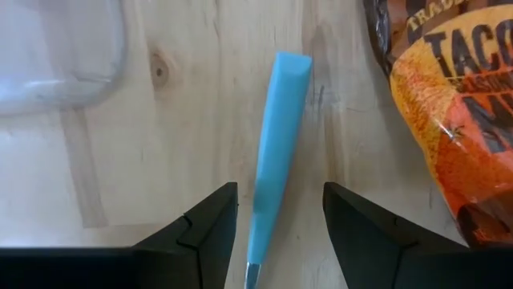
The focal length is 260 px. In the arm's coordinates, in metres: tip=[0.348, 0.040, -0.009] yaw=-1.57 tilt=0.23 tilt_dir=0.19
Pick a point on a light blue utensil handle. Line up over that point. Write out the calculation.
Light blue utensil handle: at (276, 136)
Where the gripper would land: (282, 192)
Error right in the picture: about -0.003 m
Error up in the picture: about 0.024 m
Picture right, in the arm's axes = (cos(yaw), sin(yaw)) = (cos(-1.57), sin(-1.57)) = (0.001, -1.000)
Picture up, in the arm's axes = (-sin(yaw), cos(yaw)) = (1.000, 0.001)
Move = error right * picture right + error up * picture up = -0.003 * (0.001, -1.000) + 0.024 * (1.000, 0.001) = (0.024, 0.003) m
Goal = tip + move = (0.348, 0.040) + (0.024, 0.003) = (0.372, 0.043) m
Distance to move = sqrt(0.024^2 + 0.003^2) = 0.024 m
Lined up before the move (within 0.02 m)? 0.024 >= 0.02, so no
